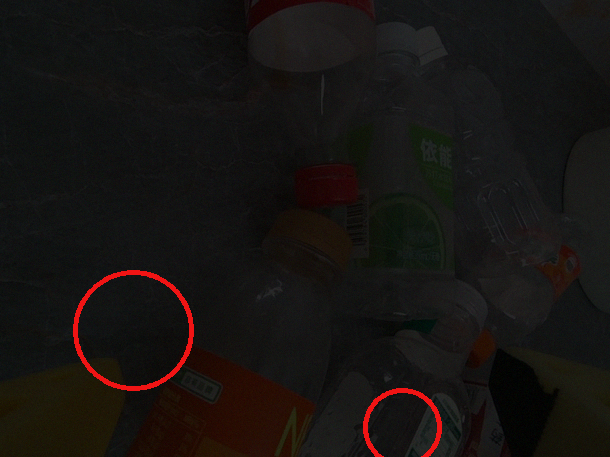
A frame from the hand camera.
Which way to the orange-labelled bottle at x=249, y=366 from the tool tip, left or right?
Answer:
left
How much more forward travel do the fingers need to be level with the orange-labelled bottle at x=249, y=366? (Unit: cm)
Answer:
2.5
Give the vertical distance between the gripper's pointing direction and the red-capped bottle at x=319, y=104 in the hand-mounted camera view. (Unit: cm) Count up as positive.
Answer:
+4.8
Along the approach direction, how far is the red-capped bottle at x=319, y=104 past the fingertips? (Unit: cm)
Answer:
11.2
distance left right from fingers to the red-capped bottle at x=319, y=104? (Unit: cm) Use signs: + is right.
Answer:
+0.6
